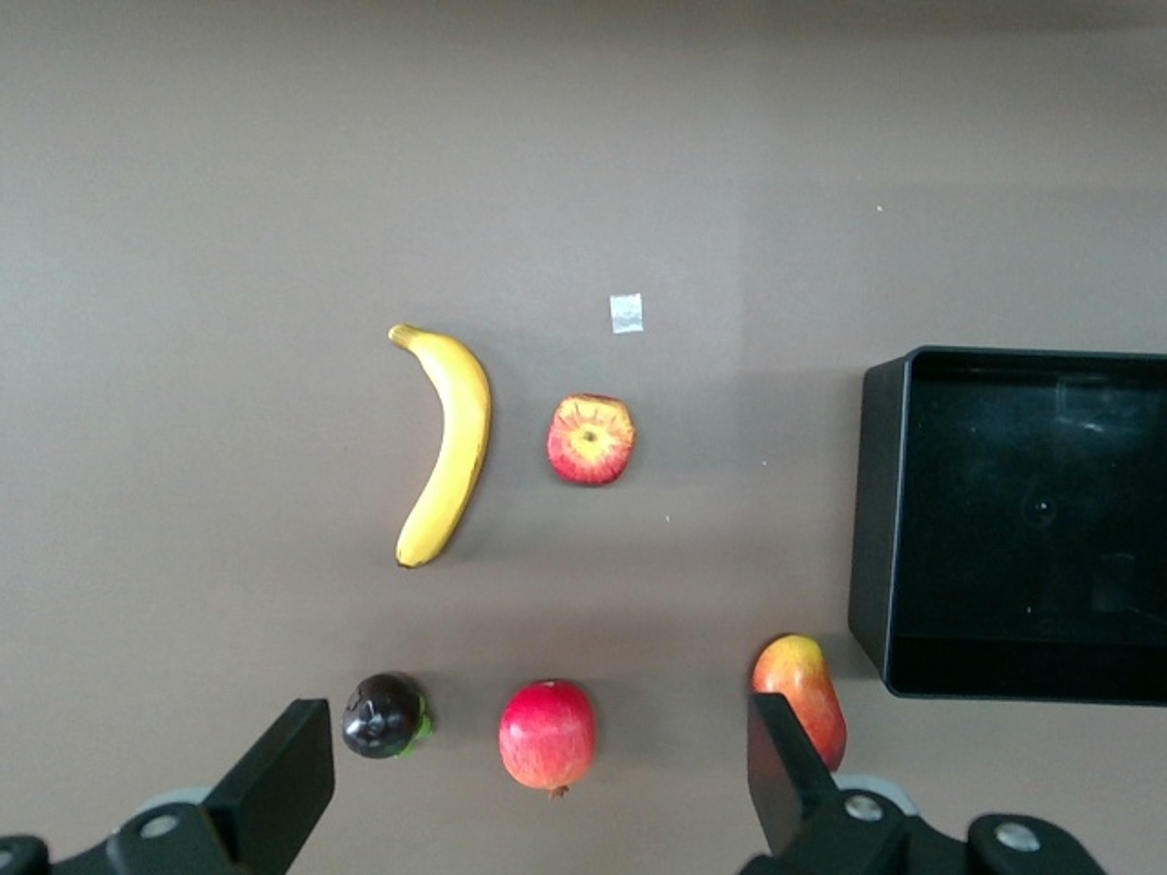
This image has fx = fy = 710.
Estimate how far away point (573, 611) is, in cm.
58.1
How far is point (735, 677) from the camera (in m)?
0.583
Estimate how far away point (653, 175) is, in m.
0.556
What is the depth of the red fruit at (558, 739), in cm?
53.4
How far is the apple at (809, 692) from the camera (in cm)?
52.2
